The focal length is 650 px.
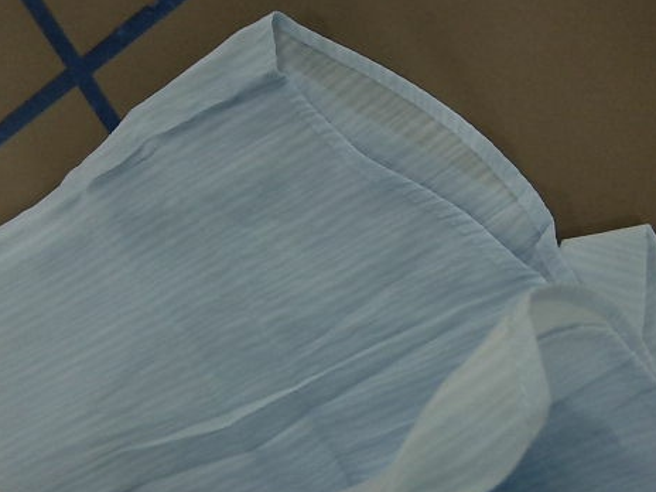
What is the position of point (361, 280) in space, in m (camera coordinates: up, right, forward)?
(-0.017, 0.016, 0.319)

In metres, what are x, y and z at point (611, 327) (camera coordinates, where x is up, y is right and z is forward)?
(-0.037, 0.129, 0.298)

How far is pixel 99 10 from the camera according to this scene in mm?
322

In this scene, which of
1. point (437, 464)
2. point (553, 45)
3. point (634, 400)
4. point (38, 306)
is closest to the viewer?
point (437, 464)

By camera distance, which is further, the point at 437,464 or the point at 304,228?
the point at 304,228

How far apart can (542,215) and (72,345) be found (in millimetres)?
255

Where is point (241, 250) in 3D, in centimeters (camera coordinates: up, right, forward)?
(-0.2, -4.4, 32.9)

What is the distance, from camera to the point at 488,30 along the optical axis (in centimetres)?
28.5

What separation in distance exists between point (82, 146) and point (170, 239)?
6.9 cm

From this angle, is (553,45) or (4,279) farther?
(4,279)

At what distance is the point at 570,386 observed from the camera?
30.8cm

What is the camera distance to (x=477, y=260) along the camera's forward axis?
30.5 cm

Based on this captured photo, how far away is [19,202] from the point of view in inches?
14.03

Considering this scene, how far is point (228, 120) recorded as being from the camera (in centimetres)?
31.3

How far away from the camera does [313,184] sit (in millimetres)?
313

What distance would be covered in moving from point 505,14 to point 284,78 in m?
0.104

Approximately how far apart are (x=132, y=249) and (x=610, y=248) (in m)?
0.233

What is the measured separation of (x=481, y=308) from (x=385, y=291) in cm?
4.6

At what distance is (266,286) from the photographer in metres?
0.330

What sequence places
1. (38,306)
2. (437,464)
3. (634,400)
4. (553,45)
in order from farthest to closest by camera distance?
(38,306), (634,400), (553,45), (437,464)

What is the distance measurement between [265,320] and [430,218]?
0.099 meters

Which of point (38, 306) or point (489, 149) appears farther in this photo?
point (38, 306)

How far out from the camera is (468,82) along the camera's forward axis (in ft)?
0.956
